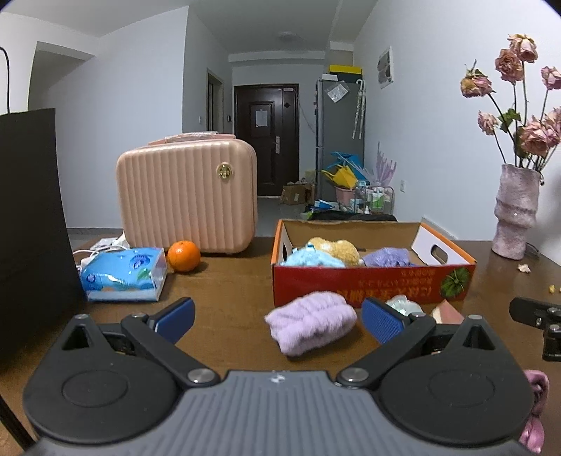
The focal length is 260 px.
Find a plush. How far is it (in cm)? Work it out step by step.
Pixel: (342, 249)
Opposite edges: (317, 237), (360, 260)
Apparent size = sqrt((360 - 317)**2 + (260 - 237)**2) = 49 px
Real size ~ 9.1 cm
Depth = focal length * real size / apparent size = 260 * 9.1 / 49 = 48.3 cm
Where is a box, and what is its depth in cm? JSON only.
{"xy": [445, 269], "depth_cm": 33.3}
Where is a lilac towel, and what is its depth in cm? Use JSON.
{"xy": [316, 319], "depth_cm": 26.9}
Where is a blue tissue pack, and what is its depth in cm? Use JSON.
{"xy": [133, 274], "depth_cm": 35.6}
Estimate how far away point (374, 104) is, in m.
2.324
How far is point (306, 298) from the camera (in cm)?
30.2
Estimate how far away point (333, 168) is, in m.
2.761
